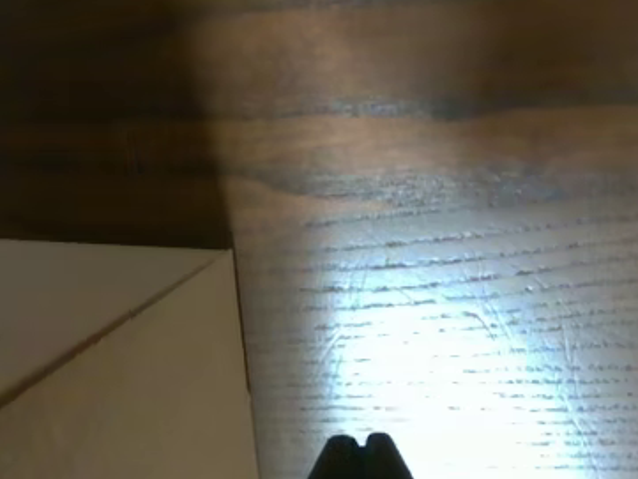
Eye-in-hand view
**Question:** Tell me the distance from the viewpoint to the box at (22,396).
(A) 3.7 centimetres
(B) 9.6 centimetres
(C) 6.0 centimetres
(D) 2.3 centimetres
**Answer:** B

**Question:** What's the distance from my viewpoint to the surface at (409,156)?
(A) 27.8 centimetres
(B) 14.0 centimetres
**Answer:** B

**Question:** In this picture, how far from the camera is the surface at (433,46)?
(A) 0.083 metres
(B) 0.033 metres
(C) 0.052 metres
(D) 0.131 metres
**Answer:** D

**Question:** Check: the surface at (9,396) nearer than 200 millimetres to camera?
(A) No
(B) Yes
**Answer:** B

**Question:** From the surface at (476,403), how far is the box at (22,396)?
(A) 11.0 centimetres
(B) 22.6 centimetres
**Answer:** A

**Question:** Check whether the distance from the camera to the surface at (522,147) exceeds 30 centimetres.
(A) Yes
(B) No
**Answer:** B

